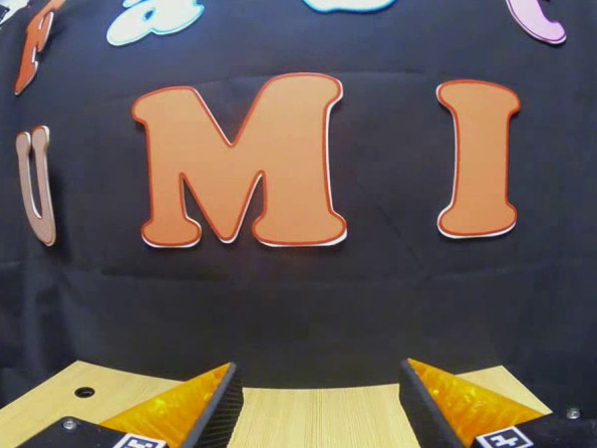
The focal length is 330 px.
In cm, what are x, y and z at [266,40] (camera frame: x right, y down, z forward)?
(-5.9, -36.0, 47.1)

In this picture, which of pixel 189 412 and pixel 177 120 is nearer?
pixel 189 412

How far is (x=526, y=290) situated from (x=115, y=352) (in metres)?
0.927

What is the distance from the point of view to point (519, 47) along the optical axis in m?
0.438

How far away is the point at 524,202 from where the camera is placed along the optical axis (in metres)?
0.487

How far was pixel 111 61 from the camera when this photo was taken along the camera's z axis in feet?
1.629

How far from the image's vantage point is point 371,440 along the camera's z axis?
0.415 metres

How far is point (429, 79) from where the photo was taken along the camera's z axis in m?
0.467

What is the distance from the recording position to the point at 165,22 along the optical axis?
475 millimetres

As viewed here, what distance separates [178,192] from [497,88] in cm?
61.5

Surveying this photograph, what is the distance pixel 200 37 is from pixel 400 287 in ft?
2.077

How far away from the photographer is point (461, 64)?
45.7 cm

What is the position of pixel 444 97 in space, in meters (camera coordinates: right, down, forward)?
(0.249, -0.247, 0.470)

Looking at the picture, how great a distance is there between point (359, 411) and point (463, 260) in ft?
1.237

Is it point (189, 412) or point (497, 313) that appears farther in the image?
point (497, 313)

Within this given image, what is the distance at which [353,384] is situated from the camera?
0.586 meters

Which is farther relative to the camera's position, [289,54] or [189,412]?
[289,54]

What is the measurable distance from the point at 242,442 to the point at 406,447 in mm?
281

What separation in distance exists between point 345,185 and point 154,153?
1.111 feet

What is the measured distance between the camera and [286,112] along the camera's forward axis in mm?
488

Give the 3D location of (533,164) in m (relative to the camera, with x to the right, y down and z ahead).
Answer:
(0.438, -0.129, 0.474)
